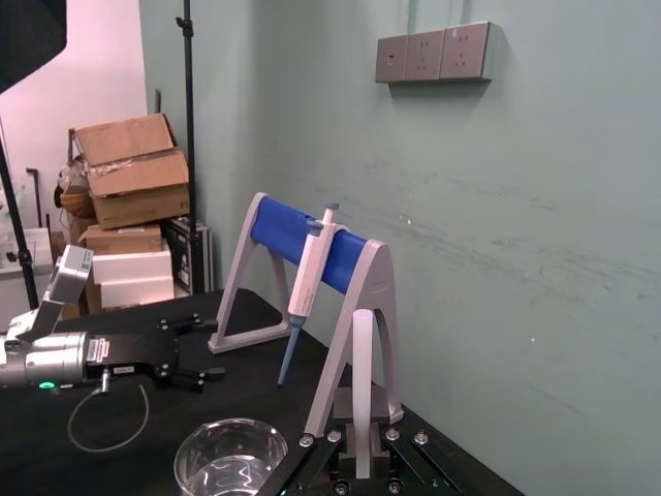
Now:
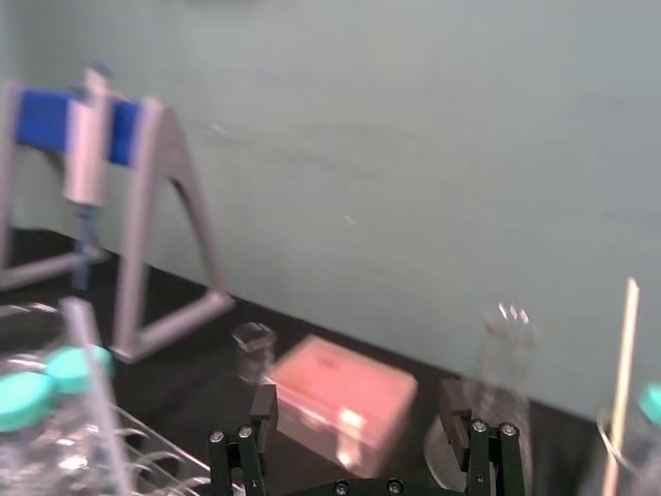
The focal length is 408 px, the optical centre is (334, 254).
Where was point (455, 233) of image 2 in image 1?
out of view
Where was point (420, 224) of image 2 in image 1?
[624, 365]
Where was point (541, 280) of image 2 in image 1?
out of view
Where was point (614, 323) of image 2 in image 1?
out of view
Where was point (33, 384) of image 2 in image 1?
out of view
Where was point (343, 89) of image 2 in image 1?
[547, 205]
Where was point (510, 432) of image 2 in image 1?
out of view
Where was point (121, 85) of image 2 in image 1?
[327, 168]
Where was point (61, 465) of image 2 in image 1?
out of view
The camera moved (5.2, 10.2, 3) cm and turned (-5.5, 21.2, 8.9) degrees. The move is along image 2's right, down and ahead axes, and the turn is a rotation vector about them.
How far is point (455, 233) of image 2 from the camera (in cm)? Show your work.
Match in image 1: out of view, so can't triangulate
Depth ≈ 67.3 cm
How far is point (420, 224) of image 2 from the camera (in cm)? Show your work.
Match in image 1: (624, 365)
Lens distortion: small
Corrected for the turn = (624, 365) rotated by (5.5, -21.2, -8.9) degrees = (443, 282)
Parallax in y = 282 - 224 = 58 px
Pixels from centre = 282 - 254 = 28 px
Depth = (focal length × move down - pixels from centre × move ahead) / parallax = (408 × 10.2 - 28 × 3) / 58 = (4161.6 - 84) / 58 = 4077.6 / 58 = 70.3 cm
